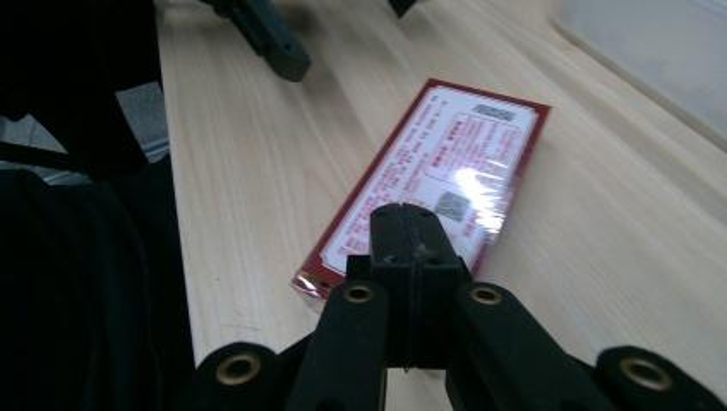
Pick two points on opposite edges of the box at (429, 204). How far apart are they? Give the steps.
Physical size ≈ 5.8 cm
Endpoints: (371, 165), (489, 245)
Size in the image = sqrt((489 - 371)^2 + (245 - 165)^2) = 143 px
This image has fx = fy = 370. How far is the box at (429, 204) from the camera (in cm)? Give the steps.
Distance from the camera = focal length * physical size / size in the image = 370 * 5.8 / 143 = 15.0 cm
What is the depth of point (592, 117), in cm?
18.6
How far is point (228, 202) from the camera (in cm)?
19.1
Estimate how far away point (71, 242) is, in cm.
23.5
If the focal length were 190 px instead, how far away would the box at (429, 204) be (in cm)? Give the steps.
Distance from the camera = focal length * physical size / size in the image = 190 * 5.8 / 143 = 7.7 cm
